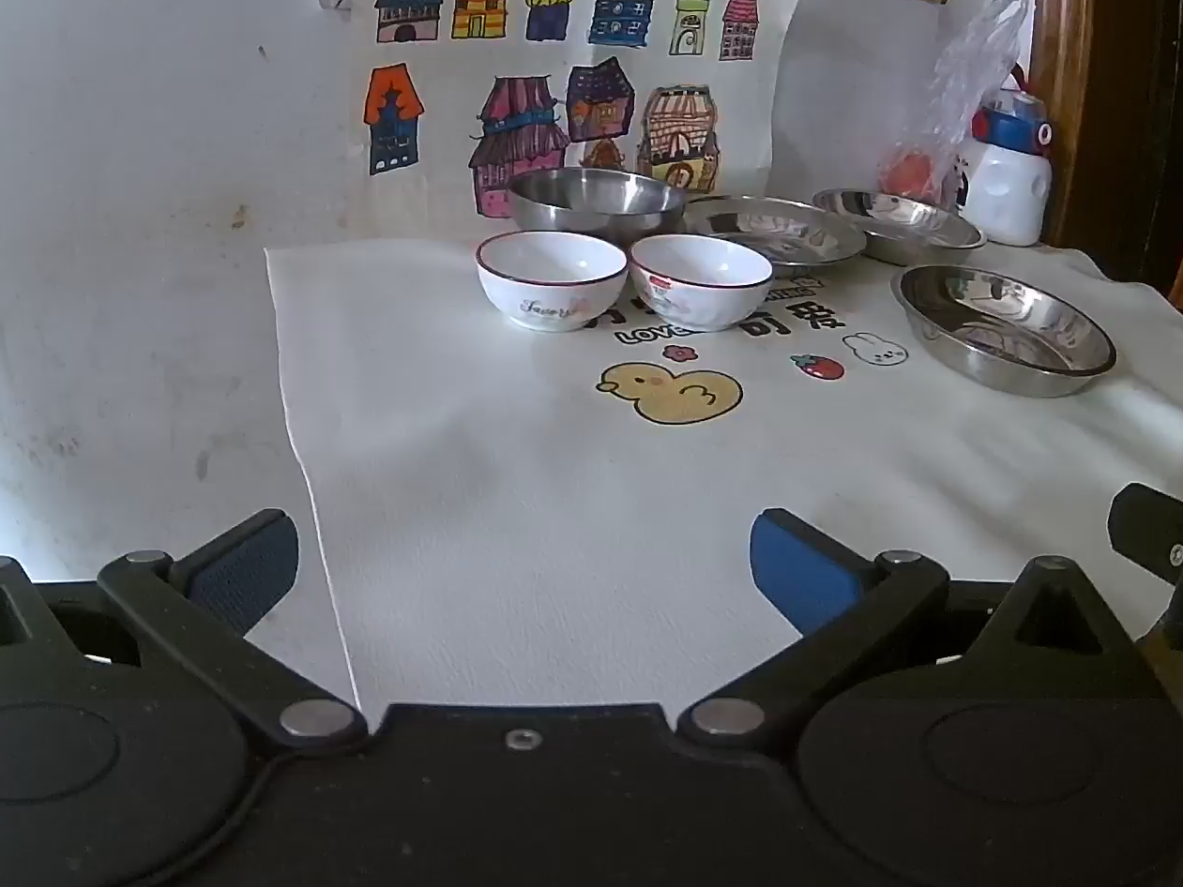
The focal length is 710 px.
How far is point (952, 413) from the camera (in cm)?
33.0
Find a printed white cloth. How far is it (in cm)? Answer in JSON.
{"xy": [528, 532], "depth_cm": 25.6}
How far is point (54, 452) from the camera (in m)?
0.51
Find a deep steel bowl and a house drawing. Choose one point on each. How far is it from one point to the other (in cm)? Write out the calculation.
Deep steel bowl: at (575, 189), depth ≈ 51.7 cm
House drawing: at (409, 3), depth ≈ 45.7 cm
Offset across the image ≈ 17.6 cm
Depth offset = 51.7 − 45.7 = 6.0 cm
Straight-line distance = √(offset across the image² + depth offset²) = √(17.6² + 6.0²) = 18.6 cm
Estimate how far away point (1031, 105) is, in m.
0.55
